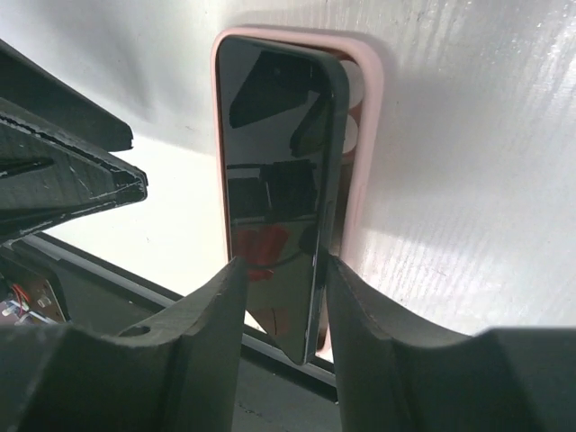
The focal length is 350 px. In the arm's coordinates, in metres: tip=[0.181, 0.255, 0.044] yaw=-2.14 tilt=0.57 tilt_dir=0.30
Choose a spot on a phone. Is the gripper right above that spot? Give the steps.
Phone: pixel (270, 162)
Going straight down, the gripper lands at: (294, 251)
Gap right in the image ≈ -0.013 m
Gap up in the image ≈ 0.038 m
Image right, in the arm's axes = (cos(yaw), sin(yaw)) = (cos(-2.14), sin(-2.14)) = (-0.539, -0.842)
Image up, in the arm's axes = (-sin(yaw), cos(yaw)) = (0.842, -0.539)
Move = gap right × image right + gap up × image up = -0.013 × (-0.539, -0.842) + 0.038 × (0.842, -0.539) = (0.039, -0.010) m
Target = tip + move = (0.181, 0.255) + (0.039, -0.010) = (0.220, 0.245) m
Distance to move = √(0.039² + (-0.010)²) = 0.040 m
Lined up (within 0.02 m)? 0.040 ≥ 0.02, so no
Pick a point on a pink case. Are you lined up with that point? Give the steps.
Pink case: pixel (367, 135)
Going straight down, the gripper lands at: (294, 251)
Gap right in the image ≈ 0.021 m
Gap up in the image ≈ 0.048 m
Image right, in the arm's axes = (cos(yaw), sin(yaw)) = (cos(-2.14), sin(-2.14)) = (-0.539, -0.842)
Image up, in the arm's axes = (-sin(yaw), cos(yaw)) = (0.842, -0.539)
Move = gap right × image right + gap up × image up = 0.021 × (-0.539, -0.842) + 0.048 × (0.842, -0.539) = (0.029, -0.044) m
Target = tip + move = (0.181, 0.255) + (0.029, -0.044) = (0.210, 0.211) m
Distance to move = √(0.029² + (-0.044)²) = 0.053 m
Lined up (within 0.02 m)? 0.053 ≥ 0.02, so no
